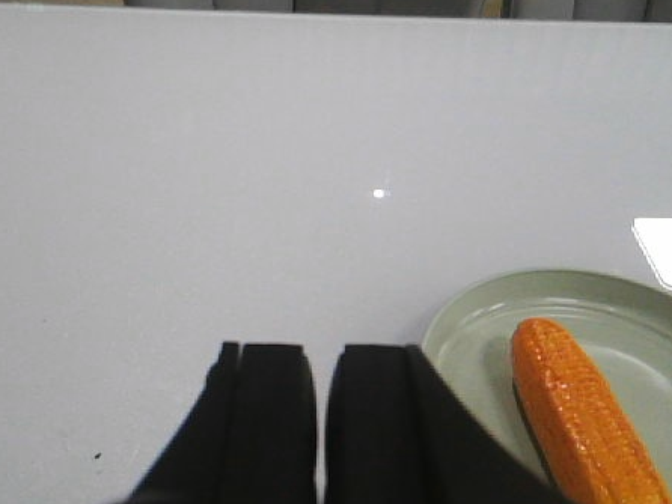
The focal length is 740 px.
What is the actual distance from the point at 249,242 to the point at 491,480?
44.1 cm

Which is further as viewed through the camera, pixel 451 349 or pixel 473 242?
pixel 473 242

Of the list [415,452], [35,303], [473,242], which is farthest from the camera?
[473,242]

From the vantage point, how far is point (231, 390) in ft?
0.327

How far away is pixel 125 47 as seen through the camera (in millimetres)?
725

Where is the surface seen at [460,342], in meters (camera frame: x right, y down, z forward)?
(0.072, 0.053, 0.435)

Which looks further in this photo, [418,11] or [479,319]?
[418,11]

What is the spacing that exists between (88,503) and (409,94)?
462 millimetres

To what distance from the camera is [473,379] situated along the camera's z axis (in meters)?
0.421

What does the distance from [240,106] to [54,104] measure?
0.525 feet

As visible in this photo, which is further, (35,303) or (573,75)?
(573,75)

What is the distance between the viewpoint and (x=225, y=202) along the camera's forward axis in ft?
1.791

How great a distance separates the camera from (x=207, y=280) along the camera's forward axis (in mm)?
481

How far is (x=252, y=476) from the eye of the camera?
83mm

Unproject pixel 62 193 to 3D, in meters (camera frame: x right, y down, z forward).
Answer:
(-0.202, -0.044, 0.543)

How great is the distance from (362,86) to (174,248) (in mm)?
279

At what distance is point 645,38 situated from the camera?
80.1 centimetres

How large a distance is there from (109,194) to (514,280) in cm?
29.7

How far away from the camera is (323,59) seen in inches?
28.79

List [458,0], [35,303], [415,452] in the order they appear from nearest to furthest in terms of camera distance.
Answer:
[415,452] < [35,303] < [458,0]

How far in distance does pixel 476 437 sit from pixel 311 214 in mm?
457

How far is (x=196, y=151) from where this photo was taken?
0.596m

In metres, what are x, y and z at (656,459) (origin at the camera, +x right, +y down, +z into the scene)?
(0.163, 0.106, 0.388)
